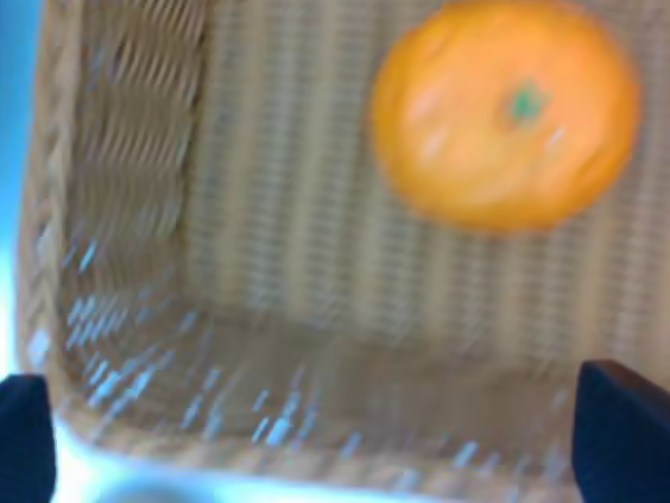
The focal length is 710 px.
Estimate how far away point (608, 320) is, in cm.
23.8
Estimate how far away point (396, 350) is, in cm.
24.6
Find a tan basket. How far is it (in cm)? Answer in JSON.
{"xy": [235, 306], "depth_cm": 25.4}
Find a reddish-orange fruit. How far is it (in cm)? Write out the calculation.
Pixel: (507, 99)
Opposite edges: (371, 111), (639, 111)
Size in the image = 639 - 371 = 268 px
Actual size ≈ 7.3 cm
Distance from the camera = focal length · actual size / size in the image = 710 · 7.3 / 268 = 19.3 cm
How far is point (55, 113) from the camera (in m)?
0.197
